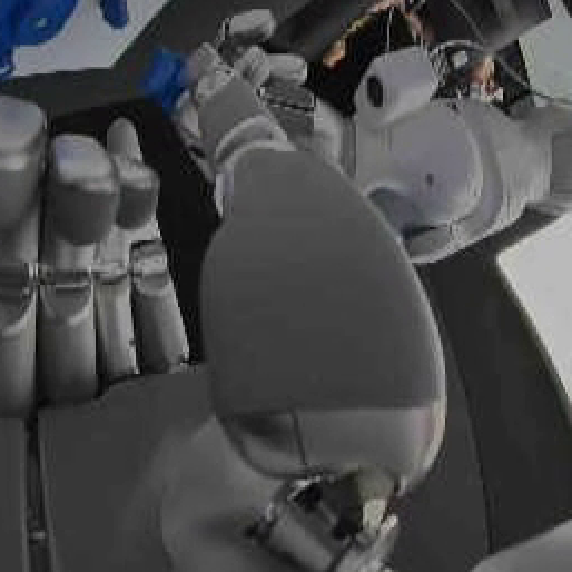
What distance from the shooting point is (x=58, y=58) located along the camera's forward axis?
165 mm

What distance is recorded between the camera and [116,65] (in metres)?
0.265

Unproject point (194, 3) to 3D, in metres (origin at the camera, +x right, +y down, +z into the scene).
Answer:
(-0.087, -0.248, 0.256)

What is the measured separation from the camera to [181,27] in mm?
291

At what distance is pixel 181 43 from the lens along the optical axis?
331 mm

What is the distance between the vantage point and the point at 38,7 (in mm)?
88

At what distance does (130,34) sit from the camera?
0.214m

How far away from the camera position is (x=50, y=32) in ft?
0.357

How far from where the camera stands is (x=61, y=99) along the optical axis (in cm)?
23.8

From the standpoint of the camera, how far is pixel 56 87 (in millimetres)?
212
